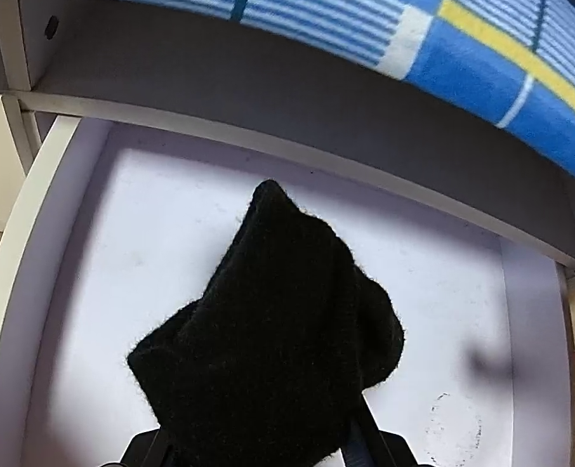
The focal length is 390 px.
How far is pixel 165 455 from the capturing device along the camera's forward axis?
0.248ft

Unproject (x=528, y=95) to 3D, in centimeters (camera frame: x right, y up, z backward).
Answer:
(7.4, 4.6, -9.9)

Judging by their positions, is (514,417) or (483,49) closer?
(483,49)

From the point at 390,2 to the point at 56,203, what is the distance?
20.7 centimetres

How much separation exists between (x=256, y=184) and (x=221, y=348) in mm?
252

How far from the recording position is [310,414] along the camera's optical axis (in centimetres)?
8.6

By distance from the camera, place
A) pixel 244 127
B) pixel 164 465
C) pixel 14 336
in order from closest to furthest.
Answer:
pixel 164 465 < pixel 14 336 < pixel 244 127

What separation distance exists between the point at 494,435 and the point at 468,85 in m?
0.334

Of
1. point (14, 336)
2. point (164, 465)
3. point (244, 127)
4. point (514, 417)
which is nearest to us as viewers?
point (164, 465)

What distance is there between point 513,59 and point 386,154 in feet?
0.523

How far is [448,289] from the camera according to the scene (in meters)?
0.353

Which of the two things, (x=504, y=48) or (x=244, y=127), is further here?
(x=244, y=127)

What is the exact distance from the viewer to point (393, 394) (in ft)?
0.916

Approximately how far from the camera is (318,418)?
0.284ft

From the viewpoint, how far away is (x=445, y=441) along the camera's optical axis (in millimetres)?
275

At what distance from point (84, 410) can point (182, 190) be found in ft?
0.592

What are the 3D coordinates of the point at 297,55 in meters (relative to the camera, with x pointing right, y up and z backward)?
(0.009, 0.135, -0.273)

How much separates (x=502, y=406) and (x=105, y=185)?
410mm

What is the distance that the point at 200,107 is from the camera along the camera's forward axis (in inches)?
8.70

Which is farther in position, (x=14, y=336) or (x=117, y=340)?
(x=117, y=340)

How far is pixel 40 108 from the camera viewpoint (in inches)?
7.81

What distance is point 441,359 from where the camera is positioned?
31.3cm

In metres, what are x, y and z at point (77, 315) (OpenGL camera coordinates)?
(-0.138, -0.050, -0.227)
